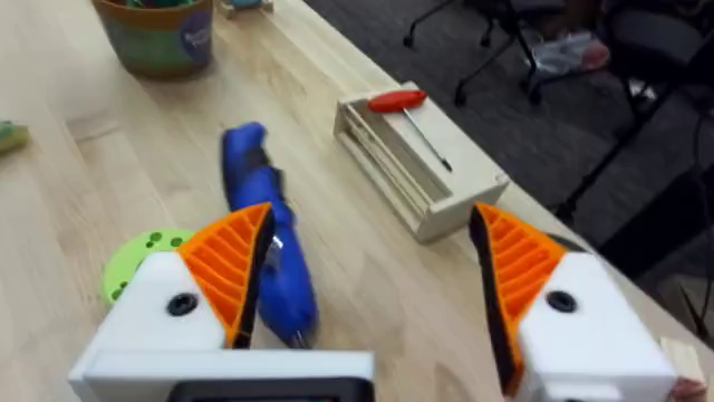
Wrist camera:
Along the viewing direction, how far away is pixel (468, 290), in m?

0.399 m

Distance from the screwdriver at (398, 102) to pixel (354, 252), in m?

0.181 m

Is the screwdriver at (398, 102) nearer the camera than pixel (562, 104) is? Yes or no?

yes

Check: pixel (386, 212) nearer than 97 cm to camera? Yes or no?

yes

